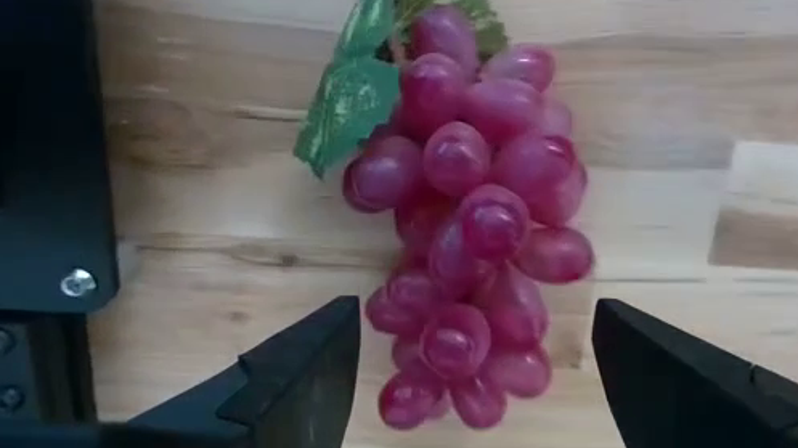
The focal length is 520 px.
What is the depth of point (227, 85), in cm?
16.6
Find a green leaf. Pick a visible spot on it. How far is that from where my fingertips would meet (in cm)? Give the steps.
Where the fingertips would meet: pixel (488, 323), depth ~ 11.0 cm
Green leaf: pixel (357, 93), depth ~ 12.6 cm
Forward = object depth - fingertip depth = 12.6 - 11.0 = 1.6 cm
Right of the fingertips ~ -3.0 cm
Down from the fingertips ~ -5.3 cm
Total distance = sqrt(forward**2 + right**2 + down**2) = sqrt(1.6**2 + (-3.0)**2 + (-5.3)**2) = 6.3 cm
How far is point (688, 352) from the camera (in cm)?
7.9
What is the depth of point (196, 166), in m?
0.173
